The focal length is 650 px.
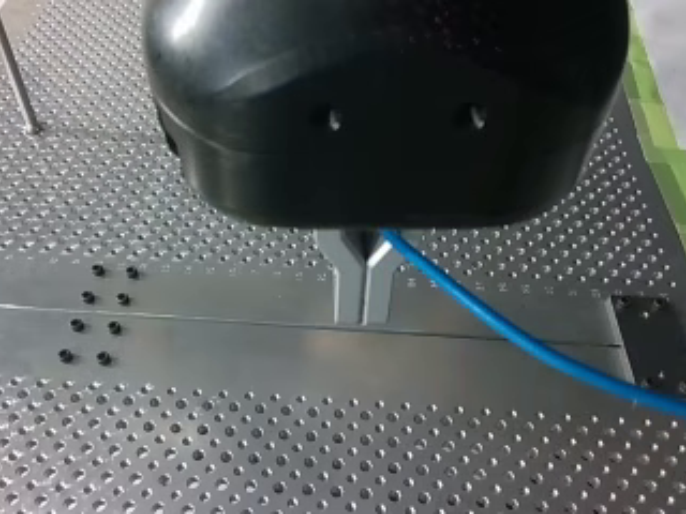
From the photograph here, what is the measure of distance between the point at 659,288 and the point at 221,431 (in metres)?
0.399

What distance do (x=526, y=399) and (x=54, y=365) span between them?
0.368 metres

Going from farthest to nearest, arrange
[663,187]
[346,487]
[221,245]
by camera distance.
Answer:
[663,187] → [221,245] → [346,487]

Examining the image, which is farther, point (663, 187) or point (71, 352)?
point (663, 187)

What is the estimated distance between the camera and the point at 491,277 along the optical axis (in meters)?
0.588

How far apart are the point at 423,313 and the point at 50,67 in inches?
21.51

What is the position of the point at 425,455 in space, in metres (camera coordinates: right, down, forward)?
(0.059, 0.143, 0.469)

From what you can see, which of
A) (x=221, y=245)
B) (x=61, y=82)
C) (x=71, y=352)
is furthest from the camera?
(x=61, y=82)

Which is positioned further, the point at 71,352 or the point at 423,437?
the point at 71,352

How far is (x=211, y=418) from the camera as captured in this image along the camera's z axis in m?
0.478

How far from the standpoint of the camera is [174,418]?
1.565 ft

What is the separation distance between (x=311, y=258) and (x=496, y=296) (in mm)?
166

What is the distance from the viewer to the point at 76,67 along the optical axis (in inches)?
30.59

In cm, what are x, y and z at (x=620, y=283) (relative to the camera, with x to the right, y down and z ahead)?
(24.6, 2.4, 59.1)

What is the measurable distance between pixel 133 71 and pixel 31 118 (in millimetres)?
145

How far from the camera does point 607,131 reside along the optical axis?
0.739m

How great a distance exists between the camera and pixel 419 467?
46.6cm

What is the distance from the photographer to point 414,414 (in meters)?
0.491

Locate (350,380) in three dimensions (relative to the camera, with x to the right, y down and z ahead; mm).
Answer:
(6, 97, 508)

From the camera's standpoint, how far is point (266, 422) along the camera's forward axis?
1.571 ft

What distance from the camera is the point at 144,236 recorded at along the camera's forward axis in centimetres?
59.8

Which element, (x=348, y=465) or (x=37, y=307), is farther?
(x=37, y=307)

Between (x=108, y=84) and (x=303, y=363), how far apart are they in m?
0.446
